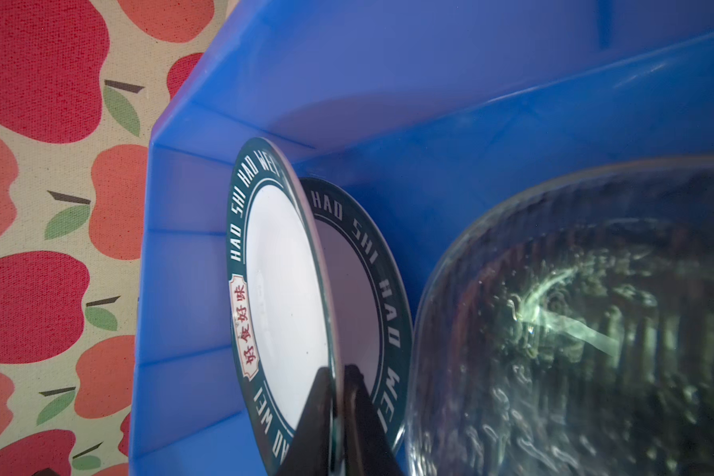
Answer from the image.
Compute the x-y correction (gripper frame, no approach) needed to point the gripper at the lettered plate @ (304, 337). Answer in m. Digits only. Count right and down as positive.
(-0.015, 0.022)
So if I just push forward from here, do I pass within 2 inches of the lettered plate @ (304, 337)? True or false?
true
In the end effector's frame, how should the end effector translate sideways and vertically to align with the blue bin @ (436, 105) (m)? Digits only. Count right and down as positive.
(0.047, -0.079)
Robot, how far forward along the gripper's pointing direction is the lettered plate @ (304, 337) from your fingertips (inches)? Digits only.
1.5
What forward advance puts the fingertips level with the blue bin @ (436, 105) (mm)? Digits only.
70
